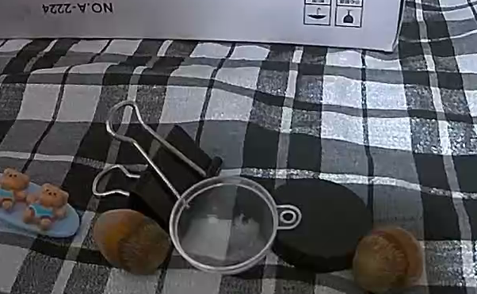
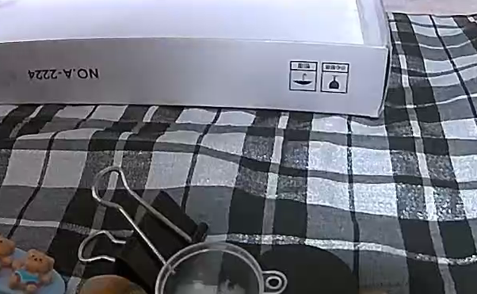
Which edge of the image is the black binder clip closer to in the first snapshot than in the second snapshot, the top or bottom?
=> Top
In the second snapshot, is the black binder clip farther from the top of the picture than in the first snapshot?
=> Yes
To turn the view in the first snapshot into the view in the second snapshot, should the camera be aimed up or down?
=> Up
